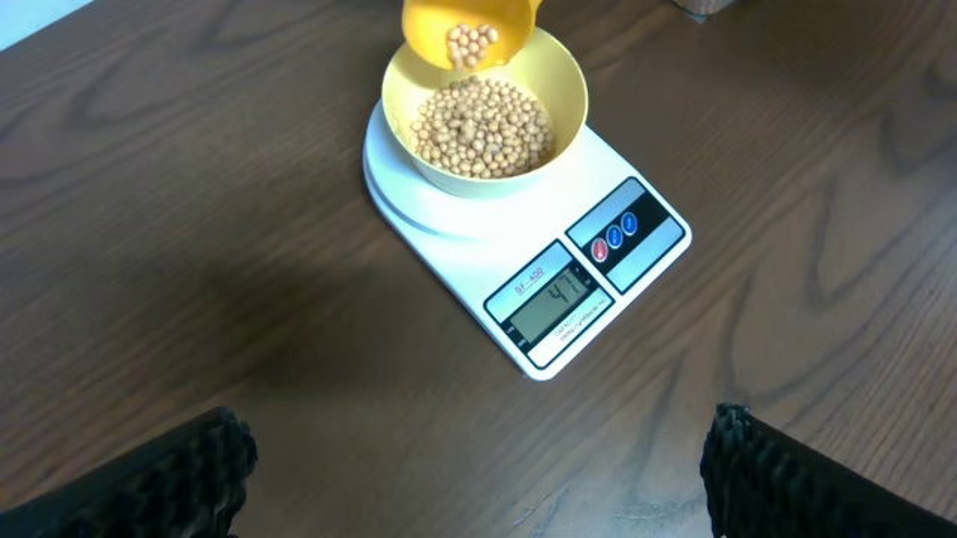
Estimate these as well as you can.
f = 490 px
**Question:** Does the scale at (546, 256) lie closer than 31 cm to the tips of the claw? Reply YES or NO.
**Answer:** YES

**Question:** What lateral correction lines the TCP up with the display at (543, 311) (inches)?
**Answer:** Looks like 1.5 in to the right.

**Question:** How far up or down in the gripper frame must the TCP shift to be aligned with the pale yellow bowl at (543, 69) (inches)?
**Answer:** Go 2.0 in up.

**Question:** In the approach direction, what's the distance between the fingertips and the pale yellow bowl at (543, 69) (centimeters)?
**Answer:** 26.2 cm ahead.

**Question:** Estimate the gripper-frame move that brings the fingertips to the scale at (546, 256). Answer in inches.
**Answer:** You'd move 1.6 in to the right, 2.2 in down and 8.3 in forward.

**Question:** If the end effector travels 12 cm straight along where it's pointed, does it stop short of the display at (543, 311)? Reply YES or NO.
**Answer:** YES

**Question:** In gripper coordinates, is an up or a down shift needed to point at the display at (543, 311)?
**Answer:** Move the gripper down.

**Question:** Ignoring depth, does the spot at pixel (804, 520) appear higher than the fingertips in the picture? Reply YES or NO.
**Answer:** NO.

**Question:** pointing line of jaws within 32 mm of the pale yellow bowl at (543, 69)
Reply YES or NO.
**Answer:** NO

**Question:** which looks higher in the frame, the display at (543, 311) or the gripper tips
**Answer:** In the frame, the display at (543, 311) appears higher than the gripper tips.

